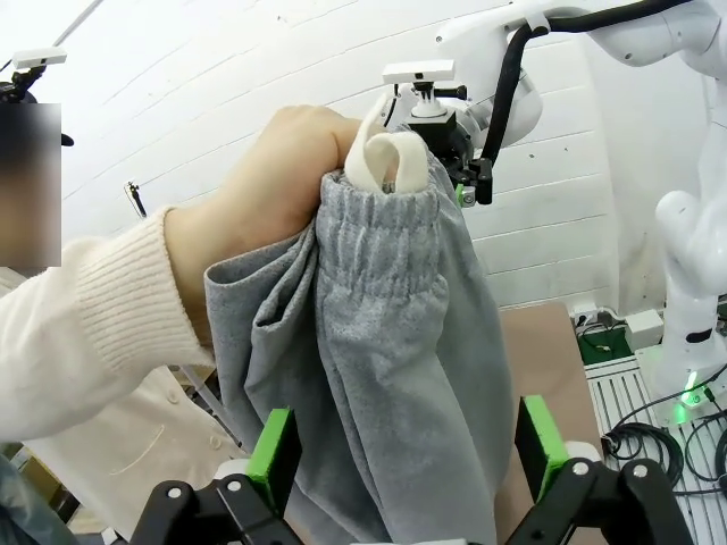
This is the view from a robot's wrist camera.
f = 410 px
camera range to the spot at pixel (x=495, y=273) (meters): 1.9
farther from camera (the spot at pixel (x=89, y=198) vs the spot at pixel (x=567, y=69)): spot at pixel (x=89, y=198)
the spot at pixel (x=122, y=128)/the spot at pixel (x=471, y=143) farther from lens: spot at pixel (x=122, y=128)
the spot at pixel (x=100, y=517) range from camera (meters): 0.5
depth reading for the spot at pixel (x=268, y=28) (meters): 1.6
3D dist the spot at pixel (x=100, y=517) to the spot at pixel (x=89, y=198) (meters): 2.4
